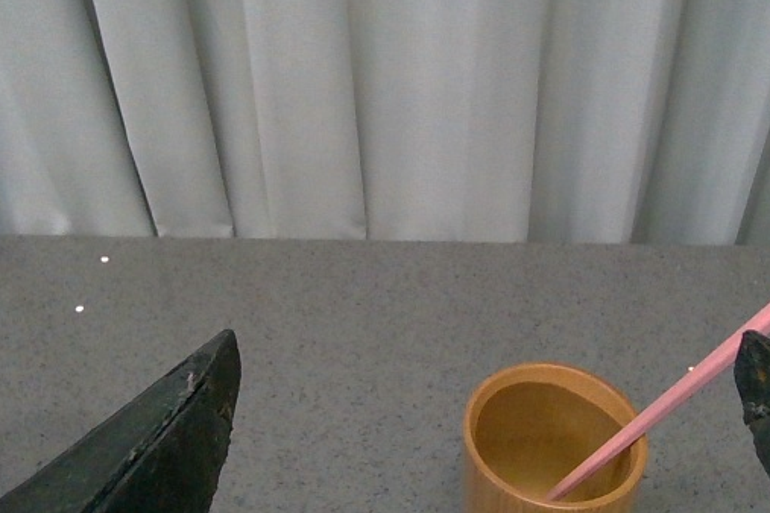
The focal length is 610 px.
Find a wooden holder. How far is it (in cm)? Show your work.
Pixel: (545, 509)
Edge pixels: (464, 464), (644, 466)
Size in pixels = √((644 - 464)² + (466 - 464)²) = 180 px
Actual size ≈ 7.7 cm
Depth = focal length × actual size / size in pixels = 610 × 7.7 / 180 = 26.1 cm
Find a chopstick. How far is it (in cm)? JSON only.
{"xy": [682, 393], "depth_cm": 24.9}
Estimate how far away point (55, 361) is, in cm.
48.2
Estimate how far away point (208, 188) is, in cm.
60.6
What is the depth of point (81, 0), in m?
0.526
